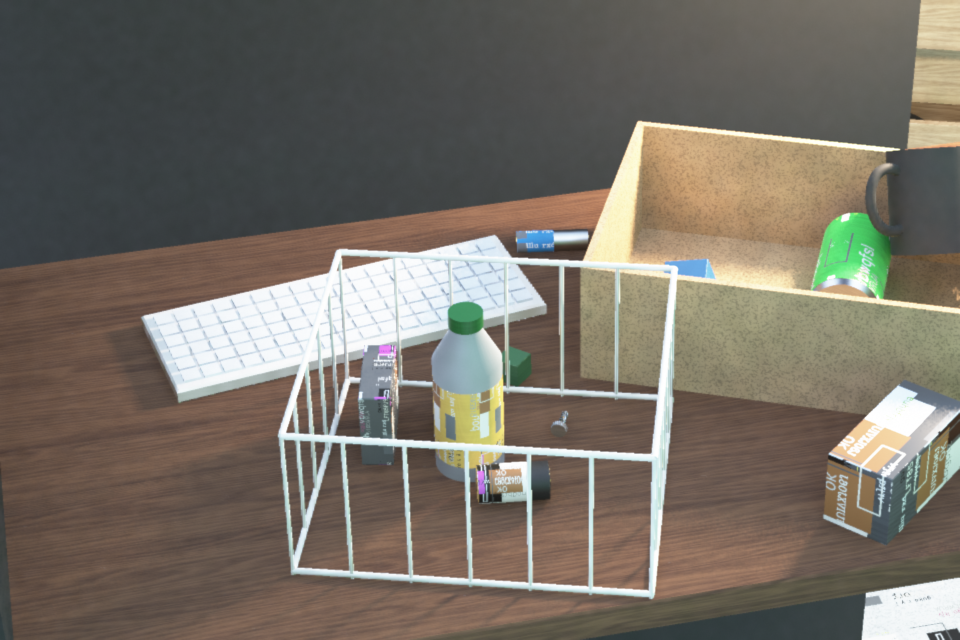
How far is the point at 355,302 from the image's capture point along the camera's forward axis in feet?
7.354

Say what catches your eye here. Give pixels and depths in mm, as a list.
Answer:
- cube (517, 366): 2141 mm
- keyboard (286, 314): 2228 mm

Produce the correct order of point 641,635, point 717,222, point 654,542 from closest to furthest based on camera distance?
point 654,542 < point 717,222 < point 641,635

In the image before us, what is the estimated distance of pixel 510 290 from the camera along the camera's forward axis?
88.67 inches

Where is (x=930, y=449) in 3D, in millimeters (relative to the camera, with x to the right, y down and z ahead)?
(372, 107, 1970)

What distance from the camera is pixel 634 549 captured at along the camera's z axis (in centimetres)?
196.7

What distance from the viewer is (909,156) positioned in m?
2.179

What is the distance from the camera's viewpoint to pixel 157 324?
221.9 cm

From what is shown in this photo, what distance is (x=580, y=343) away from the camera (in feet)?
7.031

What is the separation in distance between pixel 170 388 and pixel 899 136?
0.950 metres

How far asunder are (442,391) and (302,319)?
26.6cm

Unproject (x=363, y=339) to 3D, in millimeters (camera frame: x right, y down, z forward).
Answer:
(-107, 18, 2197)

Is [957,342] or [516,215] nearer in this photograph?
[957,342]

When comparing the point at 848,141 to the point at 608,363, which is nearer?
the point at 608,363

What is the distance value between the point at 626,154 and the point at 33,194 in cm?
65.0

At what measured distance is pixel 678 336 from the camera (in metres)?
2.112

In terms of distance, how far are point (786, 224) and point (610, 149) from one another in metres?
0.341

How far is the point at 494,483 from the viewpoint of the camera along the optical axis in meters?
2.000
